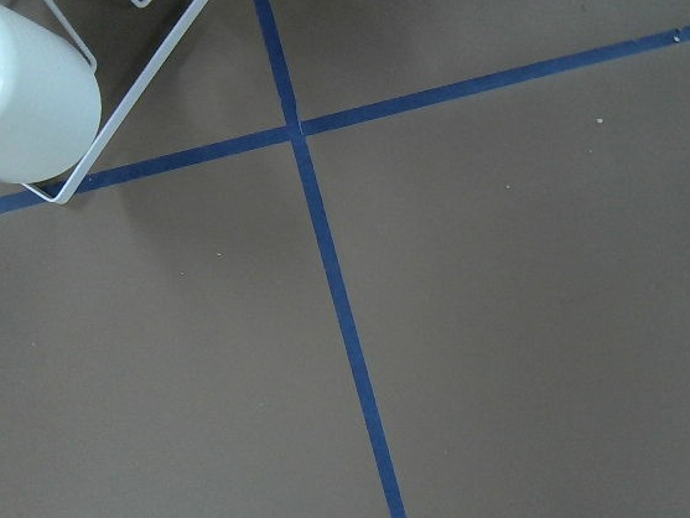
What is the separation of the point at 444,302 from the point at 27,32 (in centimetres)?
26.8

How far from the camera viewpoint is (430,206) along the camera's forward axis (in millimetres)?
377

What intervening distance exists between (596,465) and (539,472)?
0.040 metres

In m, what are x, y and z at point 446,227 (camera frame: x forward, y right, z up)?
(0.378, 0.067, 0.021)

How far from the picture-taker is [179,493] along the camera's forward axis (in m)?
0.364

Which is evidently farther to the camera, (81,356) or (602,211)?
(602,211)

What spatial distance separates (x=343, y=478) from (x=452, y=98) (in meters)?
0.258

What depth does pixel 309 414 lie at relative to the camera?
37.0cm

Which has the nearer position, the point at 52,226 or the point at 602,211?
the point at 52,226

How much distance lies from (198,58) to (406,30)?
135 millimetres

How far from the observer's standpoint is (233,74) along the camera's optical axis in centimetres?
37.0

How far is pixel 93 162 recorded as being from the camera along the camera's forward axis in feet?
1.193

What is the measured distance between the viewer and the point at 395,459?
37.4 cm

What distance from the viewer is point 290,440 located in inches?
14.54

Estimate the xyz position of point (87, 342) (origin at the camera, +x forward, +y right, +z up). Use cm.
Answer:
(36.2, -16.2, -5.3)

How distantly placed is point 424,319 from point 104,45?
10.48 inches

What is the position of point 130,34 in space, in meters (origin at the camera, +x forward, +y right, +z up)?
(0.365, -0.134, 0.141)

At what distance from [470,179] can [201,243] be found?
0.587 feet

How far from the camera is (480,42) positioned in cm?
38.1

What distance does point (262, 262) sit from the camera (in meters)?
0.370
